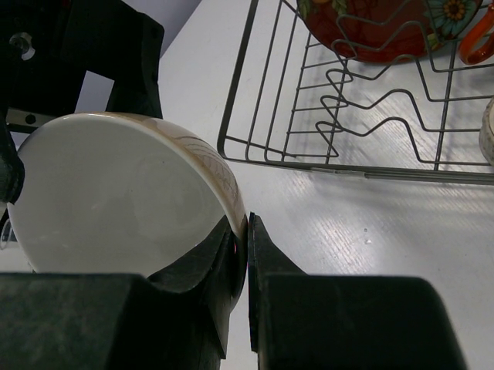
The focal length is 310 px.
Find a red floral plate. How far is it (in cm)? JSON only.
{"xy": [369, 35], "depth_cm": 31.8}
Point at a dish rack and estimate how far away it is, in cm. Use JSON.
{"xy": [402, 119], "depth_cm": 31.8}
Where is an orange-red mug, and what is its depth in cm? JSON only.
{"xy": [471, 55], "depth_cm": 26.2}
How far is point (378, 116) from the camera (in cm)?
33.8
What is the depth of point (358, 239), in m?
0.323
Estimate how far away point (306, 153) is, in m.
0.388
